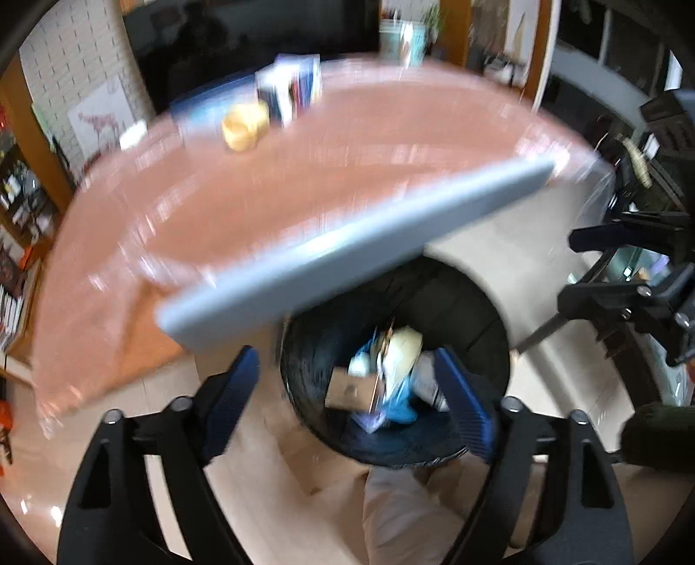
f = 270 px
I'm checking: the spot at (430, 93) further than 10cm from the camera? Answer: Yep
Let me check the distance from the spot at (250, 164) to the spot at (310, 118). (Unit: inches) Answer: They're about 3.5in apart.
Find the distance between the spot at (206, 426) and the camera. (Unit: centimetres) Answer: That's 6.5cm.
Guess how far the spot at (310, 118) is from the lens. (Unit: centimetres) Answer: 22.5cm from the camera.
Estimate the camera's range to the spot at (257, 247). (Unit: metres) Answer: 0.139m or so.
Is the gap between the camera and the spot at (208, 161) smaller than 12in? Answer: Yep
